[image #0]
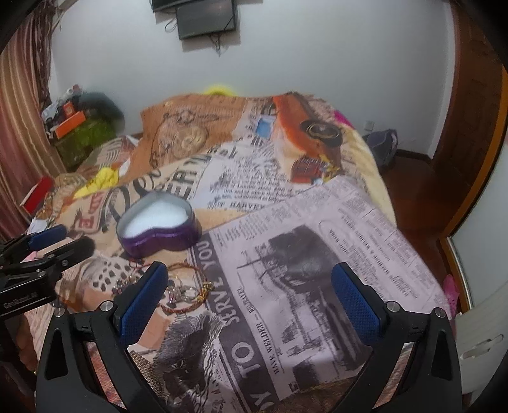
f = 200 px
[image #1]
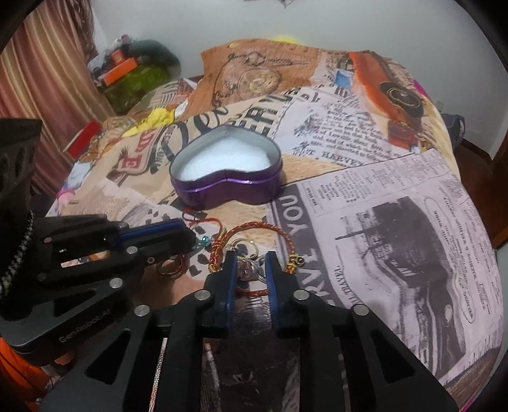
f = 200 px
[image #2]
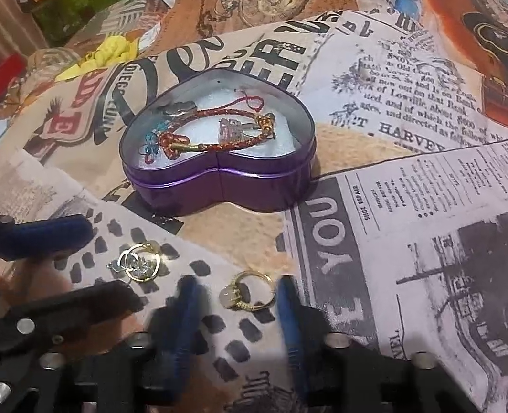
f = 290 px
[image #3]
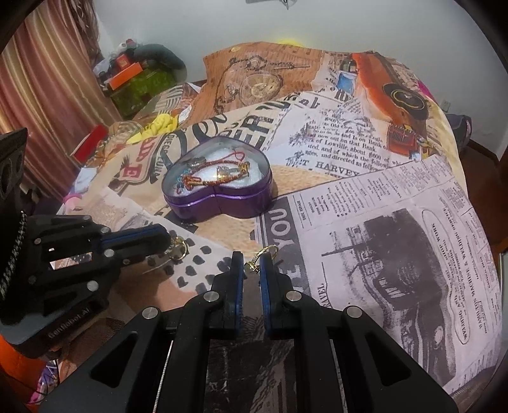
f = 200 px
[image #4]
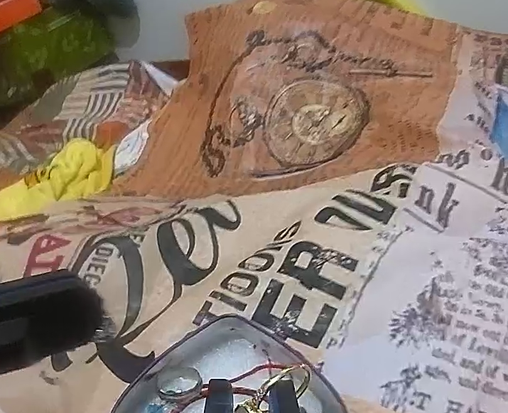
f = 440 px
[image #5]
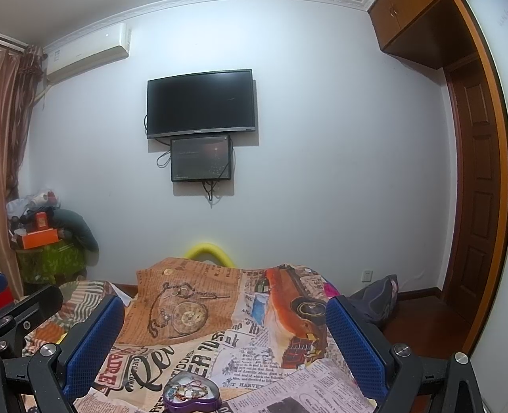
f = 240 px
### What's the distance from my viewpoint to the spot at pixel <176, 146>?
1501 mm.

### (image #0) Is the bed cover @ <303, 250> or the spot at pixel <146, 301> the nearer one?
The spot at pixel <146, 301>.

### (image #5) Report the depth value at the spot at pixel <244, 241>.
1653 mm.

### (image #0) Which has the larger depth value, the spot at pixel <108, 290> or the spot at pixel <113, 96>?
The spot at pixel <113, 96>.

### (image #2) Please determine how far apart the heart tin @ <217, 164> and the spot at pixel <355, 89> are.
129 mm.

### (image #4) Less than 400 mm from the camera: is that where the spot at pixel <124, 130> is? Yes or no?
No.

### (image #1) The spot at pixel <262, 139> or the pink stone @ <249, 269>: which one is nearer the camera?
The pink stone @ <249, 269>.

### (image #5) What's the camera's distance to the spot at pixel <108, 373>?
358 mm.

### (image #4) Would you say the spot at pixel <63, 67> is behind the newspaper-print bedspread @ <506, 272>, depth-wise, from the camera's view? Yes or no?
Yes.

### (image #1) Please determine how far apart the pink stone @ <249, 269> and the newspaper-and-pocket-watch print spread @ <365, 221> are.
100 mm.

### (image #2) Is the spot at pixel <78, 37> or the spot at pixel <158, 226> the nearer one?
The spot at pixel <158, 226>.

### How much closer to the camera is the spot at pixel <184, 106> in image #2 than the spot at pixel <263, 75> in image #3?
293 mm.

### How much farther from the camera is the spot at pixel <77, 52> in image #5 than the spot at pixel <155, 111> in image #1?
761 mm.

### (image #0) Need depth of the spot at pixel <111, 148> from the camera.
886 mm.

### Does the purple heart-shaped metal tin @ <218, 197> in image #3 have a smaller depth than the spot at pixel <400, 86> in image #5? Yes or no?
Yes.

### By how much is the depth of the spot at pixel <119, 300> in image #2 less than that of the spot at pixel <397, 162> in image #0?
1296 mm.

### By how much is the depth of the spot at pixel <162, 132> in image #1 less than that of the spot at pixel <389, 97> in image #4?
198 mm.

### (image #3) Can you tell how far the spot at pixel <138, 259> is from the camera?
115 mm.

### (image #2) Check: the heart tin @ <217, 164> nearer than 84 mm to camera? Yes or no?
No.

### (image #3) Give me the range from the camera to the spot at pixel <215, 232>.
167 mm.

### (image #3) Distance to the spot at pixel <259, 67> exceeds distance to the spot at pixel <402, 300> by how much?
377 mm.

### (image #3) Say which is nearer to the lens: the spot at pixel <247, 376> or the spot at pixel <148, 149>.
The spot at pixel <247, 376>.

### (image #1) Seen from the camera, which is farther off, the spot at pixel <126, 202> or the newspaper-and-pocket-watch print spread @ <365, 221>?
The spot at pixel <126, 202>.

